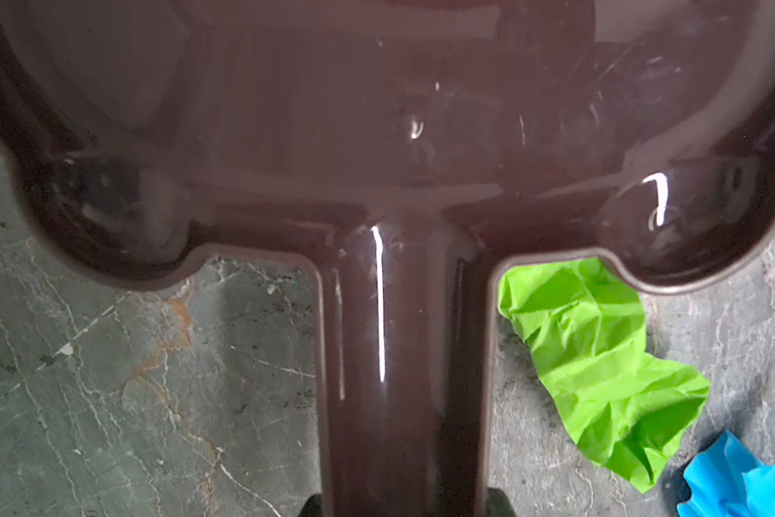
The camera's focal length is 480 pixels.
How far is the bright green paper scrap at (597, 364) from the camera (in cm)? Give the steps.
Physical span ≈ 2.9 cm
Edges: (554, 400), (645, 325)
Span in the image = √((645 − 554)² + (400 − 325)²) = 118 px
Depth = focal length × physical span / span in the image = 480 × 2.9 / 118 = 11.8 cm
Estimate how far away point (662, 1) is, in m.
0.085
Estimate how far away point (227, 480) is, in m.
0.166
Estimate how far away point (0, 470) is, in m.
0.165
